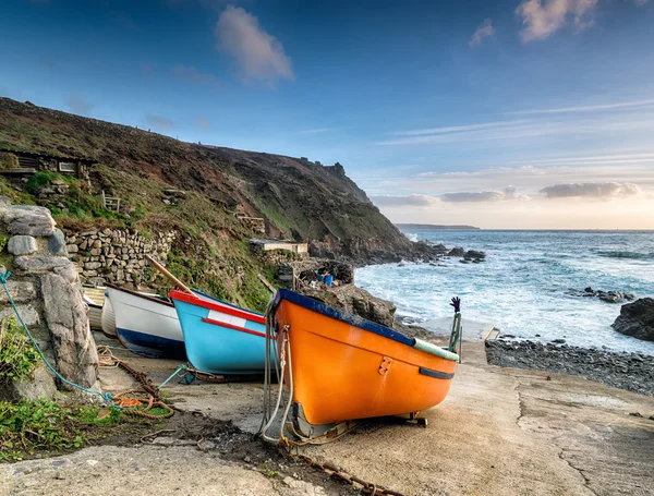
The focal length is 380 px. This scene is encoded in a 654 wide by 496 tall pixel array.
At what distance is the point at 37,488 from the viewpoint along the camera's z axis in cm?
317

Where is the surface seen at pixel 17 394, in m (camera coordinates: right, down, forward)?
(-3.54, 1.67, 4.41)

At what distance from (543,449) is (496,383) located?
636 centimetres

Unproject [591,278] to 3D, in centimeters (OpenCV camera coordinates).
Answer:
(2480, 286, 3609)

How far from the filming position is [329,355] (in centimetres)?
489

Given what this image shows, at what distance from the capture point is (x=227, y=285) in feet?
53.9

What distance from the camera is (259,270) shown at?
20.1 metres

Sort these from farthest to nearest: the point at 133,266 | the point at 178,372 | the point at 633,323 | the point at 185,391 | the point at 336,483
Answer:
1. the point at 633,323
2. the point at 133,266
3. the point at 178,372
4. the point at 185,391
5. the point at 336,483

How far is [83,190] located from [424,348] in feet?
48.2

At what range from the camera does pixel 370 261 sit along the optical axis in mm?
49188

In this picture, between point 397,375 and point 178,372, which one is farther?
point 178,372

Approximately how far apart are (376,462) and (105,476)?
9.41ft

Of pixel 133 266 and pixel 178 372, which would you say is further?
pixel 133 266

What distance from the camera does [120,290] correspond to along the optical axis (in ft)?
31.1

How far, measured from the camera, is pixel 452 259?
56.5 metres

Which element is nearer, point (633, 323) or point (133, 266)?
point (133, 266)

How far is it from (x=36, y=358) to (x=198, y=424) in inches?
85.1

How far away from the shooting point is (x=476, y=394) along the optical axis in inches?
377

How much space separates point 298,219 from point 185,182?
762 inches

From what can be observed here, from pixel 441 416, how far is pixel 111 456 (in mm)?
5124

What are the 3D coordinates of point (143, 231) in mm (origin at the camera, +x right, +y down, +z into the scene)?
(-6828, -608, 14305)

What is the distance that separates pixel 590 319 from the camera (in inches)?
894

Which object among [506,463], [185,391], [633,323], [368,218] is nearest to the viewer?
[506,463]
